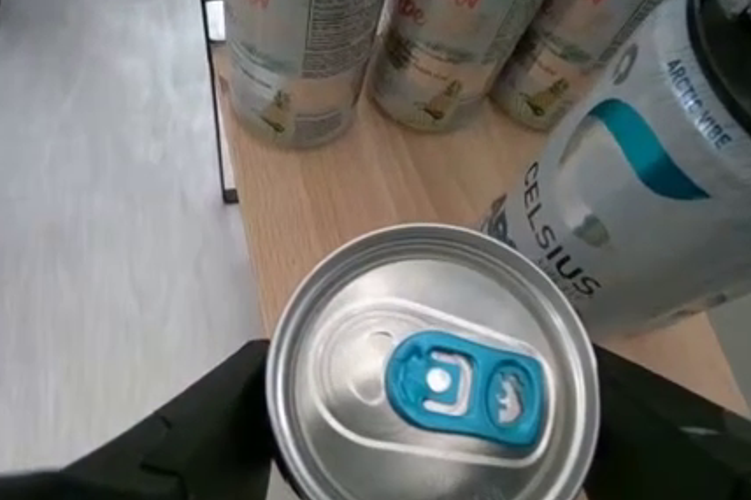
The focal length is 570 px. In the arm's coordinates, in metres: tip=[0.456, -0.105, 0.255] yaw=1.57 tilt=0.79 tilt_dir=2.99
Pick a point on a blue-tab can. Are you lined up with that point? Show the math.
Blue-tab can: pixel (430, 388)
Going straight down, the gripper lands at: (418, 376)
Error right in the picture ≈ -0.003 m
Error up in the picture ≈ -0.007 m
Picture right, in the arm's axes = (cos(yaw), sin(yaw)) = (cos(1.57), sin(1.57)) = (0.001, 1.000)
Picture up, in the arm's axes = (-sin(yaw), cos(yaw)) = (-1.000, 0.001)
Move = error right × picture right + error up × picture up = -0.003 × (0.001, 1.000) + (-0.007) × (-1.000, 0.001) = (0.007, -0.003) m
Goal = tip + move = (0.456, -0.105) + (0.007, -0.003) = (0.463, -0.108) m
Length of the move = √(0.007² + (-0.003)²) = 0.008 m
Lined up (within 0.02 m)? 0.008 < 0.02, so yes
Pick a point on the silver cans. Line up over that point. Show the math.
Silver cans: pixel (413, 46)
Going straight down, the gripper lands at: (418, 376)
Error right in the picture ≈ 0.017 m
Error up in the picture ≈ 0.148 m
Picture right, in the arm's axes = (cos(yaw), sin(yaw)) = (cos(1.57), sin(1.57)) = (0.001, 1.000)
Picture up, in the arm's axes = (-sin(yaw), cos(yaw)) = (-1.000, 0.001)
Move = error right × picture right + error up × picture up = 0.017 × (0.001, 1.000) + 0.148 × (-1.000, 0.001) = (-0.148, 0.017) m
Goal = tip + move = (0.456, -0.105) + (-0.148, 0.017) = (0.308, -0.088) m
Length of the move = √((-0.148)² + 0.017²) = 0.149 m
Lined up already (within 0.02 m)? 0.149 ≥ 0.02, so no
